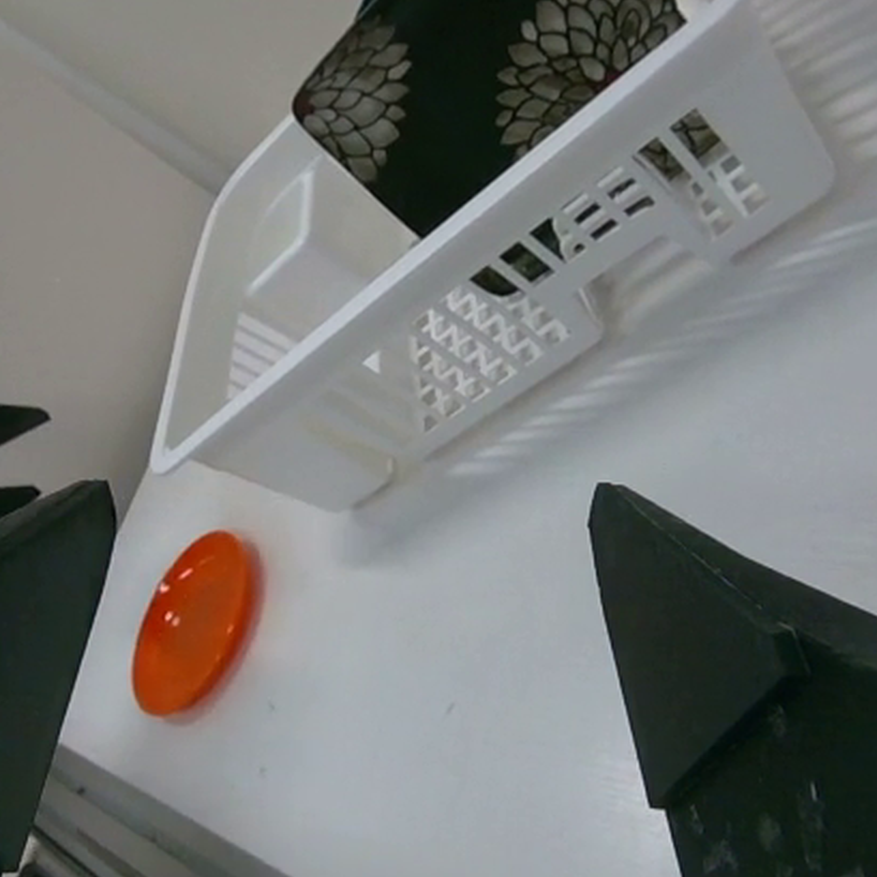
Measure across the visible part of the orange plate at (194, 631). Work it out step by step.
True size ~ 14.7 cm
Edges: (150, 713), (238, 539)
Size in pixels = sqrt((238 - 150)**2 + (713 - 539)**2) = 195 px
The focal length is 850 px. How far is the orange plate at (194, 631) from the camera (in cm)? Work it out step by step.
Depth = focal length * true size / size in pixels = 850 * 14.7 / 195 = 64.1 cm
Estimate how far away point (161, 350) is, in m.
1.024
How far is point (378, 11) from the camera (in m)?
0.453
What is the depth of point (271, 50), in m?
0.879
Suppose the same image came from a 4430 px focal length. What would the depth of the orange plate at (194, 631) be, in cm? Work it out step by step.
Depth = focal length * true size / size in pixels = 4430 * 14.7 / 195 = 334.0 cm
